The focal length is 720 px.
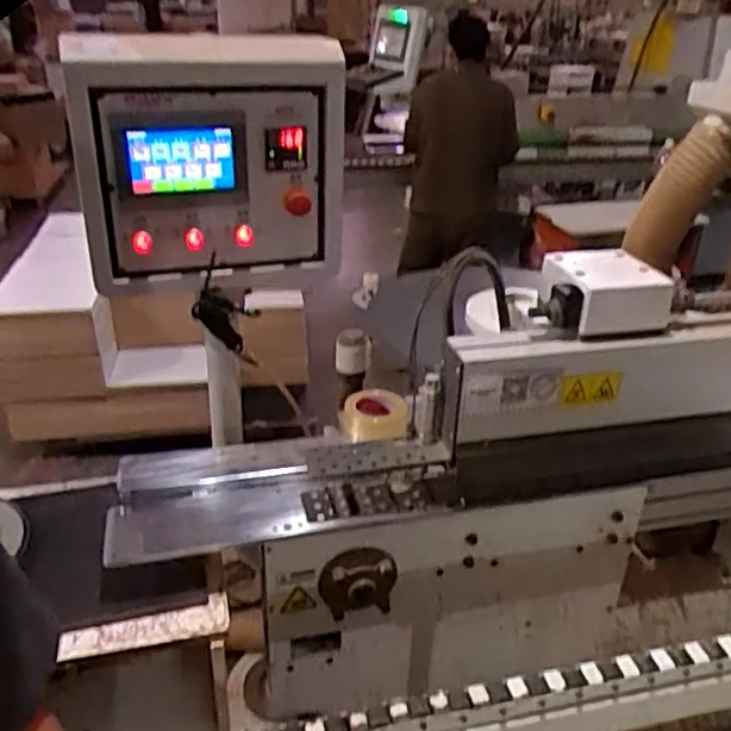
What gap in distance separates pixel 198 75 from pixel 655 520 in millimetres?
1103

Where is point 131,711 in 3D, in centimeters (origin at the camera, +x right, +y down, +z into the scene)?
(-36.2, 53.6, 111.6)

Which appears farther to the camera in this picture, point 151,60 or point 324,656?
point 324,656

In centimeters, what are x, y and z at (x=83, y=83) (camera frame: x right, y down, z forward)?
(-43.0, -43.0, 110.1)

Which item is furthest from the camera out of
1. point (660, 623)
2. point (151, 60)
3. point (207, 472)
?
point (660, 623)

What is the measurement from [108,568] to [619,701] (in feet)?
2.383

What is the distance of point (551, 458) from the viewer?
3.907 feet

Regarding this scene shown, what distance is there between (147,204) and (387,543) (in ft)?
2.241

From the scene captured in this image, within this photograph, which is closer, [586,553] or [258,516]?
[258,516]

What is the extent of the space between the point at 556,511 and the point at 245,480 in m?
0.533

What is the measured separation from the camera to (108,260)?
1.200 m

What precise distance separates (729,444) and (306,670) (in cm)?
85.5

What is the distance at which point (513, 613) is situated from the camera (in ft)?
4.357

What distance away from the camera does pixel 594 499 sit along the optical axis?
1232mm

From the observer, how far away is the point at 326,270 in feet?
4.398

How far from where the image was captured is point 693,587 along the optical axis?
146.1 centimetres

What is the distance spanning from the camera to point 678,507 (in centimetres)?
131.6

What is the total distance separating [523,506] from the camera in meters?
1.207

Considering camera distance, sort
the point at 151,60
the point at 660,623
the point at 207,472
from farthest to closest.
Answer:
the point at 660,623, the point at 207,472, the point at 151,60

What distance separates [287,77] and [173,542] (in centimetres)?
76.9

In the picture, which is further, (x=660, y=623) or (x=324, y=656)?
(x=660, y=623)

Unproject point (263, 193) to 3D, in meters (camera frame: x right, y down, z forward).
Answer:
(-0.179, -0.303, 1.270)

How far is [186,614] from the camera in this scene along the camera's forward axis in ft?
3.502
